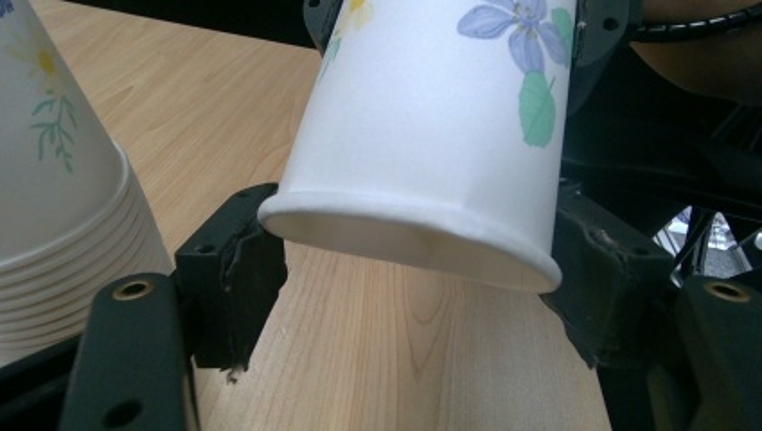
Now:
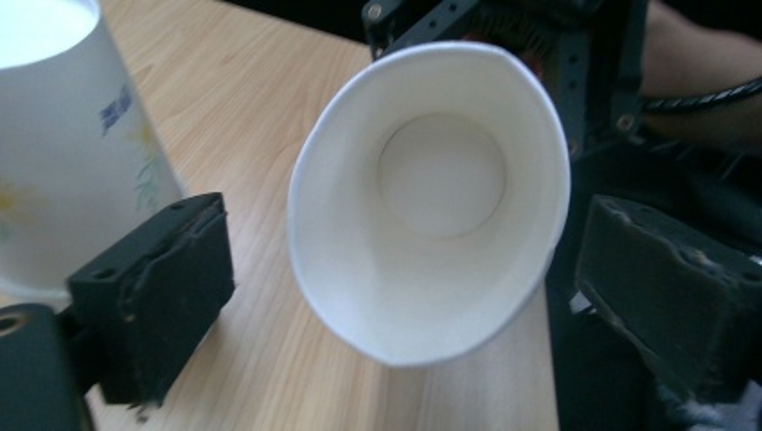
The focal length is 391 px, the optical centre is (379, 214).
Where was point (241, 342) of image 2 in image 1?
hidden
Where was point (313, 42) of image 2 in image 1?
[299, 56]
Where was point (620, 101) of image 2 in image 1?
moved
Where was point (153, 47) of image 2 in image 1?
[135, 70]
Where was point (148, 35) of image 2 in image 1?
[130, 60]
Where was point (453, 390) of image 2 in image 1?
[477, 397]
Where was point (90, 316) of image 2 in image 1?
on the gripper
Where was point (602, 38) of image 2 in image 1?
moved
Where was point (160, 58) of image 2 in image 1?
[142, 79]
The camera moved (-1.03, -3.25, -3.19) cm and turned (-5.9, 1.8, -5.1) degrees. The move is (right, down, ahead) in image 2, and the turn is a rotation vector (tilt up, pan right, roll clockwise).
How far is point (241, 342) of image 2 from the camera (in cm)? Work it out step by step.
In image 1: hidden, so can't triangulate
Depth ≈ 22.9 cm
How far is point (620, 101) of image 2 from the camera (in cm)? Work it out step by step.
In image 1: it moved, so can't triangulate
Depth ≈ 13.9 cm
